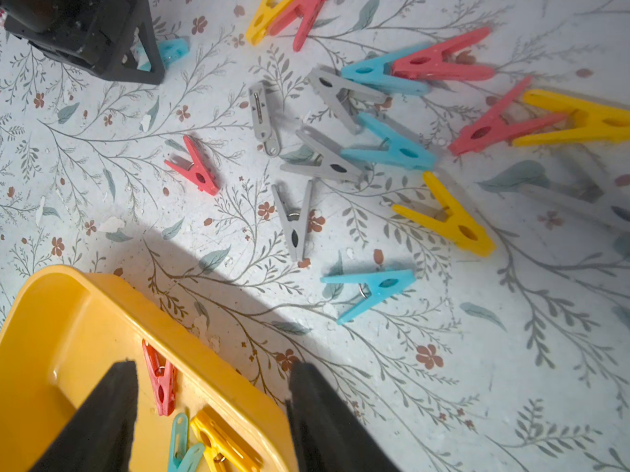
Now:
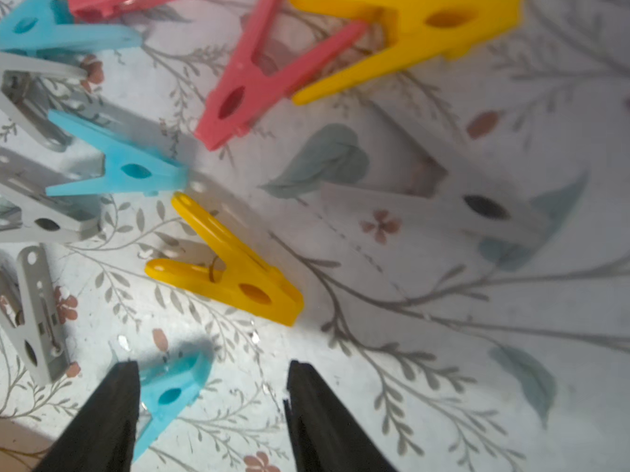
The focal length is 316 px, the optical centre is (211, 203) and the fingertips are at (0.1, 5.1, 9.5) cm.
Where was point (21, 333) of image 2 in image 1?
[293, 225]
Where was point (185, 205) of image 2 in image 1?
[432, 177]
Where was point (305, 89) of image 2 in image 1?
[521, 138]
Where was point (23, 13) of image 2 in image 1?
[365, 65]
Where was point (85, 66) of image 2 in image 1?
[386, 97]
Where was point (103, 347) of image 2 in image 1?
[333, 253]
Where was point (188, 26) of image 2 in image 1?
[453, 93]
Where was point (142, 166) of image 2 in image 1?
[413, 151]
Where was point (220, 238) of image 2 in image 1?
[452, 198]
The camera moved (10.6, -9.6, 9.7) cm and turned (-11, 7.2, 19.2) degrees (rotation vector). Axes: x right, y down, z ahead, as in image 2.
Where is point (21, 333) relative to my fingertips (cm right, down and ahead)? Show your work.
Same point in image 1: (293, 225)
Lens distortion: small
Without the rotation = (293, 225) rotated by (11, -7.2, -19.2) degrees = (246, 144)
Shift in x = 246 - 21 = 225 px
Pixels from centre = 246 - 211 = 35 px
Depth = (focal length * move right - pixels from centre * move ahead) / shift = (316 * 10.6 - 35 * 9.7) / 225 = (3349.6 - 339.5) / 225 = 3010.1 / 225 = 13.4 cm
Right of the camera ≈ -8.0 cm
Down from the camera ≈ 5.1 cm
From the fingertips = (right, down, depth) - fingertips = (-8.0, 5.1, 13.4) - (0.1, 5.1, 9.5) = (-8.1, 0.0, 3.9) cm
Between the fingers? no
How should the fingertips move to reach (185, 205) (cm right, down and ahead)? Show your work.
Same point in image 1: (432, 177)
Lens distortion: small
Without the rotation = (432, 177) rotated by (11, -7.2, -19.2) degrees = (358, 55)
Shift in x = 358 - 185 = 173 px
Pixels from centre = 358 - 211 = 147 px
Depth = (focal length * move right - pixels from centre * move ahead) / shift = (316 * 10.6 - 147 * 9.7) / 173 = (3349.6 - 1425.9) / 173 = 1923.7 / 173 = 11.1 cm
Right of the camera = (x - centre x) * depth / focal length = (185 - 211) * 11.1 / 316 = -0.9 cm
Down from the camera = (y - centre y) * depth / focal length = (205 - 203) * 11.1 / 316 = 0.1 cm
From the fingertips = (right, down, depth) - fingertips = (-0.9, 0.1, 11.1) - (0.1, 5.1, 9.5) = (-1.0, -5.0, 1.6) cm
Between the fingers? no
